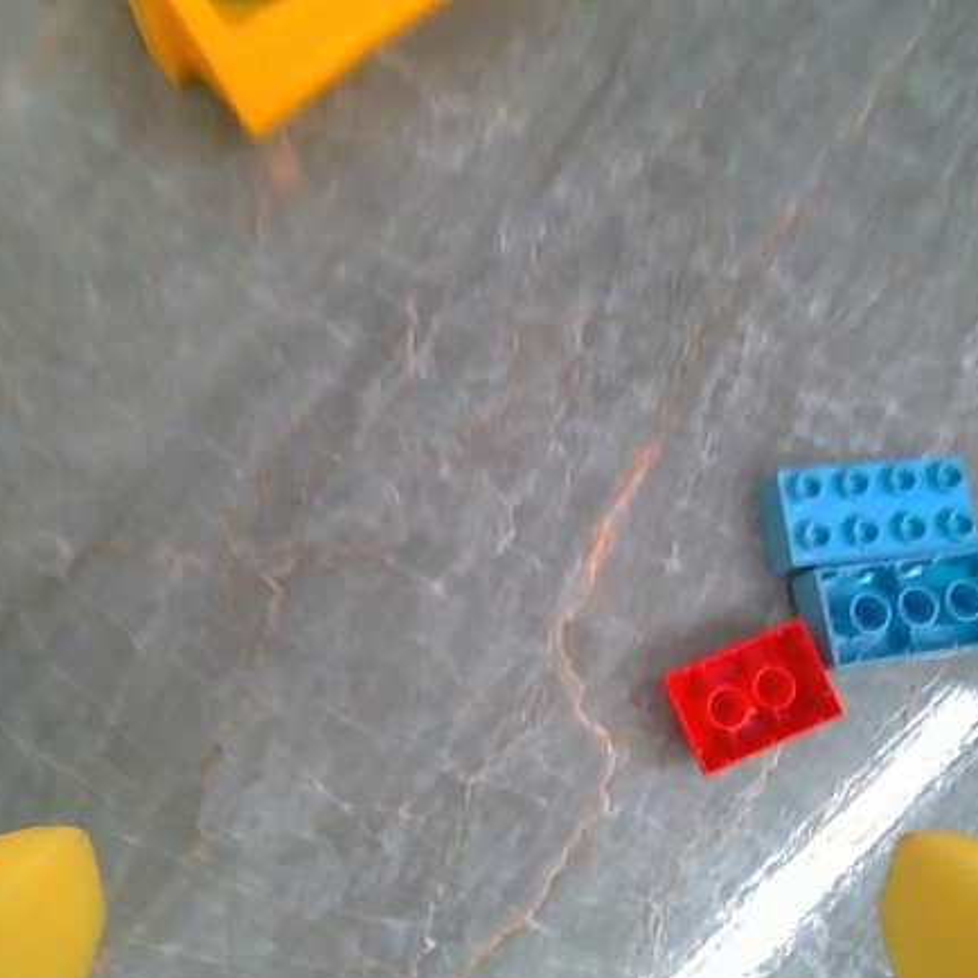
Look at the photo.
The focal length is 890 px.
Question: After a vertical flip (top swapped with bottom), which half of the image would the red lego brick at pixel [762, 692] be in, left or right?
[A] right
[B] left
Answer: A

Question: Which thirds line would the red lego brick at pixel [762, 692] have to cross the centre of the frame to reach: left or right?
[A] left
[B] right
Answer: A

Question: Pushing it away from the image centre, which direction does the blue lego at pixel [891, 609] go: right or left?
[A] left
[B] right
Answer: B

